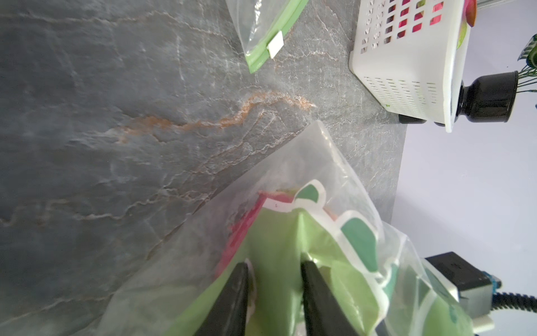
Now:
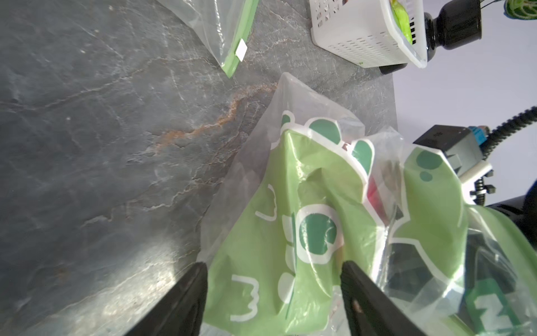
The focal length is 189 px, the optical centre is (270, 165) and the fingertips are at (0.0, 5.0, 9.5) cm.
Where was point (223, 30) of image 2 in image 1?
[261, 12]
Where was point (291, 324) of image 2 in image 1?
out of view
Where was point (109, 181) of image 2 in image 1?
[26, 164]
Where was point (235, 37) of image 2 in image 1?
[273, 27]
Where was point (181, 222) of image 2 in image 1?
[130, 243]
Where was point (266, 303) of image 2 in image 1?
out of view
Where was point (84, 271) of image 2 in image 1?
out of view
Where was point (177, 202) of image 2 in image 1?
[132, 215]
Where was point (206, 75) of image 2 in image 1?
[222, 59]
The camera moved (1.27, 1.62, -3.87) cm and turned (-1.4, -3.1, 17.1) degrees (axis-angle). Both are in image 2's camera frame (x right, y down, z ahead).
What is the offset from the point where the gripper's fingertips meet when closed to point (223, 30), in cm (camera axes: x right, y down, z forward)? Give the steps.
In image 1: (261, 12)
Lens distortion: small, but non-square pixels can throw off triangulation
Estimated depth ≈ 15.1 cm
Right of the camera ≈ -3.8 cm
Down from the camera ≈ -10.1 cm
Offset = (right, down, depth) - fingertips = (-3.8, -10.1, 15.1) - (0.0, 5.0, 9.5) = (-3.8, -15.1, 5.6) cm
If I closed now, would that point be between the fingertips? no
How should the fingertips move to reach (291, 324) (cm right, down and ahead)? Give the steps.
In image 1: out of view, so can't triangulate
Estimated depth ≈ 10.5 cm
Right of the camera ≈ 1.1 cm
Down from the camera ≈ 8.3 cm
Offset = (right, down, depth) - fingertips = (1.1, 8.3, 10.5) - (0.0, 5.0, 9.5) = (1.1, 3.3, 1.0) cm
If I closed now, would that point be between the fingertips? no
